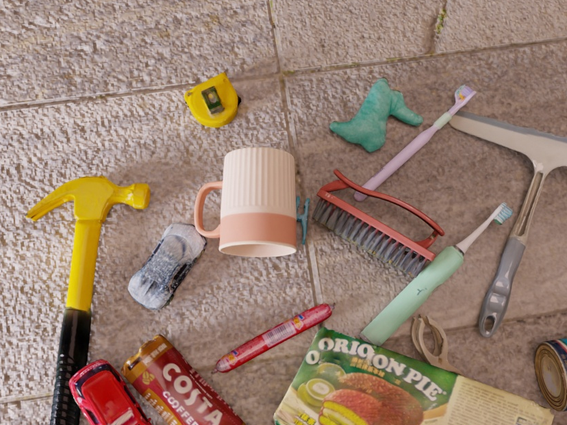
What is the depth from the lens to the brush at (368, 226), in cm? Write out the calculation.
Edges: (318, 190), (435, 254)
True size across the view ~ 14.9 cm
Size in the image = sqrt((435 - 318)**2 + (254 - 190)**2) = 133 px
Focal length ~ 630 px
Distance from the camera = focal length * true size / size in the image = 630 * 14.9 / 133 = 70.6 cm
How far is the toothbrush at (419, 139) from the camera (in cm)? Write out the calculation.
Edges: (470, 88), (358, 200)
True size across the view ~ 18.7 cm
Size in the image = sqrt((470 - 358)**2 + (200 - 88)**2) = 158 px
Distance from the camera = focal length * true size / size in the image = 630 * 18.7 / 158 = 74.6 cm
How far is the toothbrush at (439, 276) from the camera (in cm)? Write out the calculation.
Edges: (367, 341), (505, 203)
True size across the view ~ 21.7 cm
Size in the image = sqrt((505 - 367)**2 + (341 - 203)**2) = 195 px
Distance from the camera = focal length * true size / size in the image = 630 * 21.7 / 195 = 70.1 cm
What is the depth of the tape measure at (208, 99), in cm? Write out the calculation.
Edges: (192, 115), (235, 90)
True size across the view ~ 5.8 cm
Size in the image = sqrt((235 - 192)**2 + (115 - 90)**2) = 50 px
Distance from the camera = focal length * true size / size in the image = 630 * 5.8 / 50 = 73.1 cm
